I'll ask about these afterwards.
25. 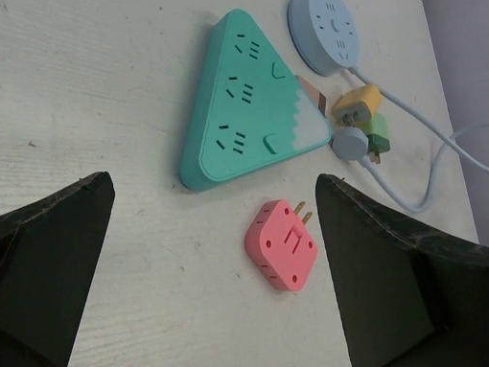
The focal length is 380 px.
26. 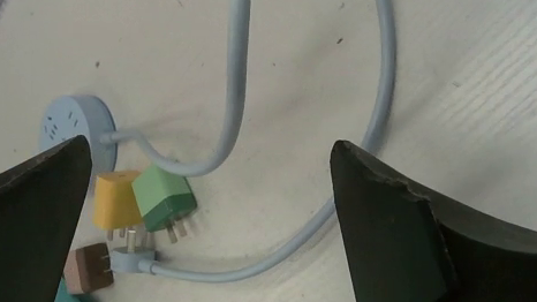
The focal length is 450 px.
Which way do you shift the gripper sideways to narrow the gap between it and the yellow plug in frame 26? left
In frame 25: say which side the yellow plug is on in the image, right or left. right
